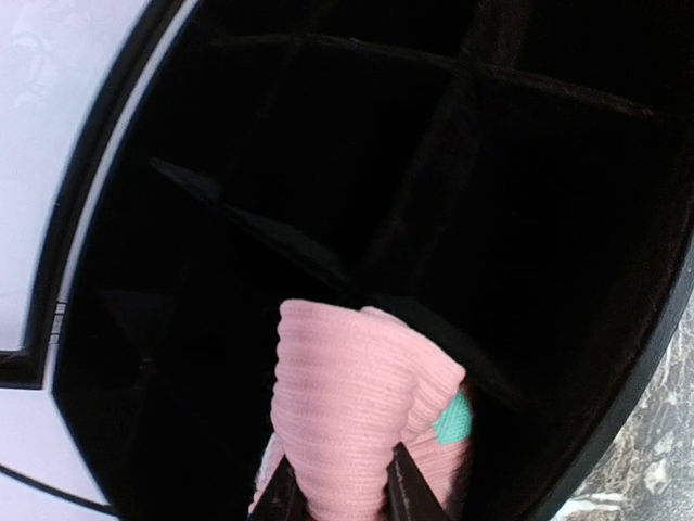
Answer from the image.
The spot at pixel column 601, row 426 is at a depth of 6.2 cm.
In camera coordinates, the pink sock near column 352, row 403 has a depth of 7.3 cm.
Looking through the camera, the spot at pixel column 627, row 452 is about 10.8 cm away.
